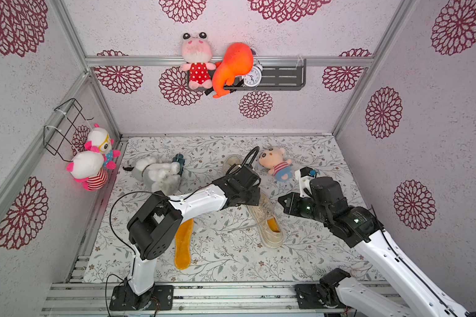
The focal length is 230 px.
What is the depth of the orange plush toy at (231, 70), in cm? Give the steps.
Edges: (218, 97), (244, 44)
True span ≈ 21.1 cm
Span in pixels = sqrt((244 - 218)^2 + (97 - 44)^2) = 59 px
Distance = focal length * true span / span in pixels = 230 * 21.1 / 59 = 82.3 cm
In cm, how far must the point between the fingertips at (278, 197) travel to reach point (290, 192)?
10.6
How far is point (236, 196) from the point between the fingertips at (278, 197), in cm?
16.7
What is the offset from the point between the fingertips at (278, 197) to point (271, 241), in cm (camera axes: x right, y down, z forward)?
-0.4, 17.2, 7.6
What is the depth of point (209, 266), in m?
0.823
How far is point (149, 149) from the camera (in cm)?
117.8
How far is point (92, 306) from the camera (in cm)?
74.2
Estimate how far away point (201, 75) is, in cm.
88.3
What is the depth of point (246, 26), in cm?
86.1
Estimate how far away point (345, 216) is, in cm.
51.5
